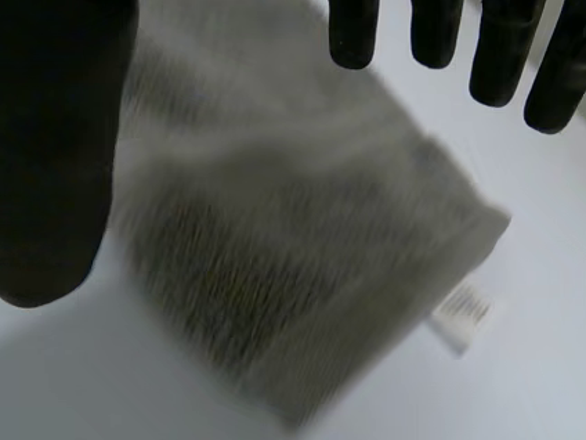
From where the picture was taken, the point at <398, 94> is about thirty-seven centimetres away.
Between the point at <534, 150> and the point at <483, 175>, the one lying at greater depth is the point at <534, 150>.
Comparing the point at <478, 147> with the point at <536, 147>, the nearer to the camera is the point at <478, 147>.
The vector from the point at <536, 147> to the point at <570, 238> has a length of eleven centimetres.
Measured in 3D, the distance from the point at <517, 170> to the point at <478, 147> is four centimetres.
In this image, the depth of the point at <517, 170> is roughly thirty-nine centimetres.
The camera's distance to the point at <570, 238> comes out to thirty-seven centimetres.
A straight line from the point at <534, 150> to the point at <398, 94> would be fifteen centimetres long.
